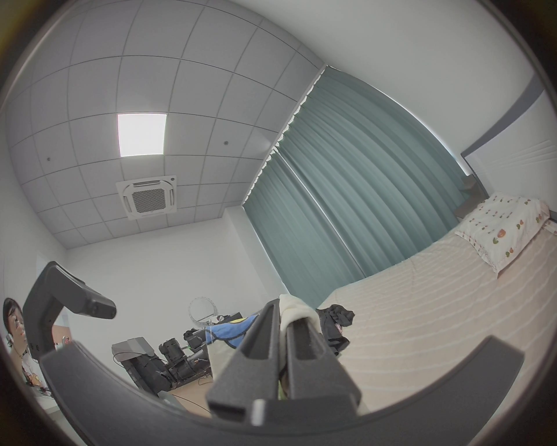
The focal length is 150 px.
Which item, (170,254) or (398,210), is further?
(170,254)

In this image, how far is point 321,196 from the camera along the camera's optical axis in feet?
6.824

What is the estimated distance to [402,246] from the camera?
1390 mm

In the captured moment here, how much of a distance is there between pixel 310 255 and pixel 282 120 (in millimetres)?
2263

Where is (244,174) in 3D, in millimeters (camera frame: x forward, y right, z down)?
(2846, -655, -950)

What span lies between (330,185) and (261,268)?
2.075 meters

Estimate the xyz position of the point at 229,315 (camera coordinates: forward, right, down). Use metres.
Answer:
(2.329, -0.870, 1.629)

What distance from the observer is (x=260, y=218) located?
325.3 centimetres

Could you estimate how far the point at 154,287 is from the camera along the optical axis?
206.9 centimetres

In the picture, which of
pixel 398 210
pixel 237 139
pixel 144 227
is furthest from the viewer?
pixel 144 227

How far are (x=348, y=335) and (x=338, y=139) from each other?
2051mm

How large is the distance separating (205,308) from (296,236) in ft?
6.921

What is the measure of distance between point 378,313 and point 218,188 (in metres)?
2.954

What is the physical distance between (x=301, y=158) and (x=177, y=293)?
3.156 meters

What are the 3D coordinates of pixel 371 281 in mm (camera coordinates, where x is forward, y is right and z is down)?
(1312, 940, 585)

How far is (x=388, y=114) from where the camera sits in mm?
1208

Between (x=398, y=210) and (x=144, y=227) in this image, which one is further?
(x=144, y=227)

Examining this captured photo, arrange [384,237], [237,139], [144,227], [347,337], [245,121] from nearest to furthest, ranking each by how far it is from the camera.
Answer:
[347,337], [384,237], [245,121], [237,139], [144,227]

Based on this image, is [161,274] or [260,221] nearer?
[161,274]

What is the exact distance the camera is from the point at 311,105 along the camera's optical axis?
186.7 centimetres

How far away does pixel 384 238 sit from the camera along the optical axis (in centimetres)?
154.3

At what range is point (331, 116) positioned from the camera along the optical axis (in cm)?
170.4

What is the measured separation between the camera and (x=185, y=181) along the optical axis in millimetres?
2185
